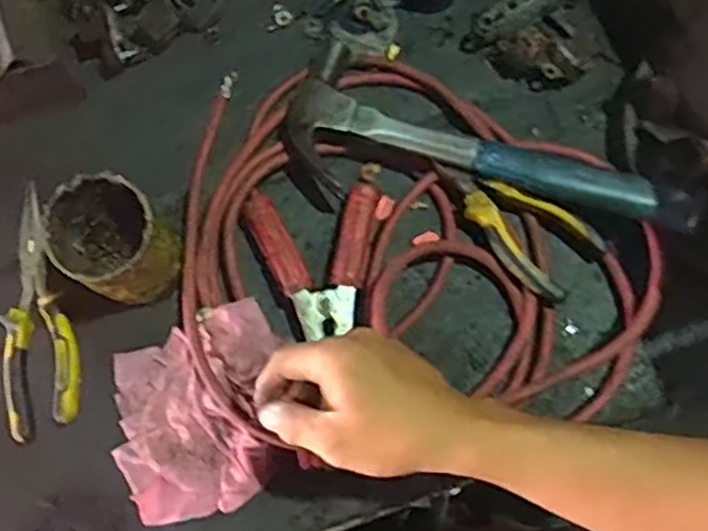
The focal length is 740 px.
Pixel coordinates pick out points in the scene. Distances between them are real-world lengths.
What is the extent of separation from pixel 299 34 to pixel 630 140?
0.996ft

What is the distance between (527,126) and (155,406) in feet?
1.31

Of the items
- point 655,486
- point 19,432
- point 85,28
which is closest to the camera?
point 655,486

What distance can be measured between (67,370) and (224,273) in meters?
0.14

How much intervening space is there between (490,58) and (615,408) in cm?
32.1

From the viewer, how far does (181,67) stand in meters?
0.67

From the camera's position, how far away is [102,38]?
64.2cm

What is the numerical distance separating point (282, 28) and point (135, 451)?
388 mm

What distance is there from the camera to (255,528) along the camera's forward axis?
58.0 cm

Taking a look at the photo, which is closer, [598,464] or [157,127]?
[598,464]

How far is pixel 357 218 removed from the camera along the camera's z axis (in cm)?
60.3

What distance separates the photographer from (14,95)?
24.17 inches

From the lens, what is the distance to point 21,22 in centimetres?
58.0

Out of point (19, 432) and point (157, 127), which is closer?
point (19, 432)

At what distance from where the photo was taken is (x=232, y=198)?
0.60 m

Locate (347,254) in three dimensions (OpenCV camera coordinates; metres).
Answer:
(-0.006, -0.009, 0.595)

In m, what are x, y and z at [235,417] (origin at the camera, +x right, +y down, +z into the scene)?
(-0.092, 0.118, 0.573)

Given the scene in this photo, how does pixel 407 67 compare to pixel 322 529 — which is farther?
pixel 407 67

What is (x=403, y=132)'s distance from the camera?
23.64 inches

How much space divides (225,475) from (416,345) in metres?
0.18

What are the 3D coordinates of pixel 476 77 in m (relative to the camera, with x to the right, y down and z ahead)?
(0.111, -0.170, 0.669)

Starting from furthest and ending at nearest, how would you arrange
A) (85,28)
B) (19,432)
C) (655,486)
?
(85,28) → (19,432) → (655,486)

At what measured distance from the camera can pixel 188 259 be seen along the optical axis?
602 mm
